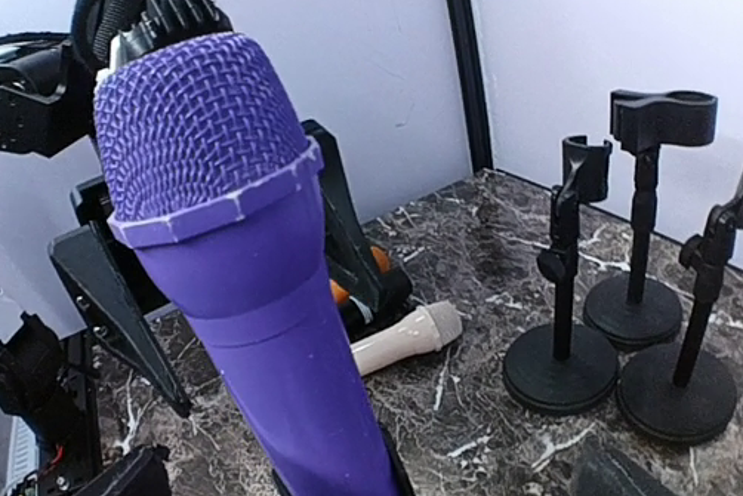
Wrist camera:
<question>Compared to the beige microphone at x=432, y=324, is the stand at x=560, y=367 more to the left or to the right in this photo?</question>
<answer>right</answer>
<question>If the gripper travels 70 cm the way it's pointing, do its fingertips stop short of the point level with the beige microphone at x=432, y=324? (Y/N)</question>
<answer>N</answer>
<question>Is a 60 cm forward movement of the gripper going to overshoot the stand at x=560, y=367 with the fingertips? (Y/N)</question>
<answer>Y</answer>
